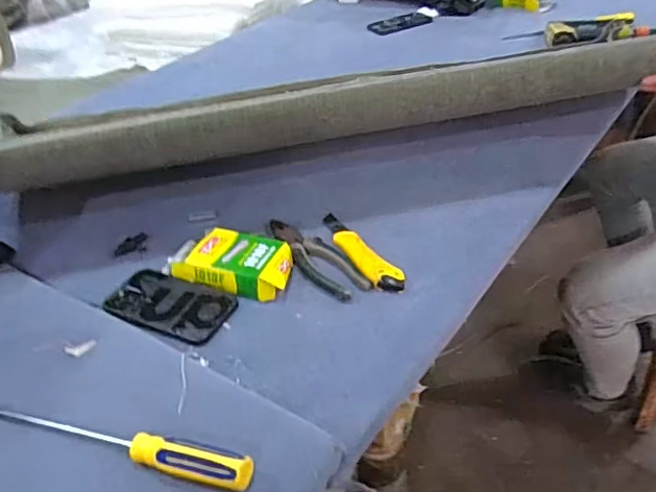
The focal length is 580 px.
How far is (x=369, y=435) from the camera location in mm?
580

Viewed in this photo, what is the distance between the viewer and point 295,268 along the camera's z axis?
2.424ft

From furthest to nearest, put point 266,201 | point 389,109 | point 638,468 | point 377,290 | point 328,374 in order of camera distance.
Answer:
point 638,468, point 266,201, point 389,109, point 377,290, point 328,374

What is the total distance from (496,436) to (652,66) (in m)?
0.84

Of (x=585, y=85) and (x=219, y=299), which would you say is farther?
(x=585, y=85)

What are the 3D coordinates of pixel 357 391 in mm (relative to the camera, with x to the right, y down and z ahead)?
(30, 149, 603)

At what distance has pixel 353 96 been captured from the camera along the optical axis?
2.514ft

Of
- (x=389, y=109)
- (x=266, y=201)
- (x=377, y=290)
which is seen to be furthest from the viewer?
(x=266, y=201)

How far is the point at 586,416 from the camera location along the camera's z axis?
1.35 m

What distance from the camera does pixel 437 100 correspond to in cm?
78.7

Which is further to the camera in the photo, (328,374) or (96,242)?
(96,242)

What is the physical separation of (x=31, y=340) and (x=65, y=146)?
9.42 inches

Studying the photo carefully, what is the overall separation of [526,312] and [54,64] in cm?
167.1

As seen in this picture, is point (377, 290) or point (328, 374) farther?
point (377, 290)

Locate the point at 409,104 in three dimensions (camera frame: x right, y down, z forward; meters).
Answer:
(0.111, -0.193, 0.784)

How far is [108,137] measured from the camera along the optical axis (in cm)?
74.5

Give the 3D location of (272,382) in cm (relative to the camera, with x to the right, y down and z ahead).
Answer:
(-5.7, 14.1, 61.5)

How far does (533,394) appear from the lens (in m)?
1.38

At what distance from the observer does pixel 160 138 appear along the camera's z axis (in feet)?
2.49

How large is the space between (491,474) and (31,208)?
103.9 centimetres

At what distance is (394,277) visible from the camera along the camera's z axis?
712 mm

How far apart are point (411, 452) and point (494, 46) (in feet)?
3.13

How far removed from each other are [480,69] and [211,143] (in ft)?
1.22
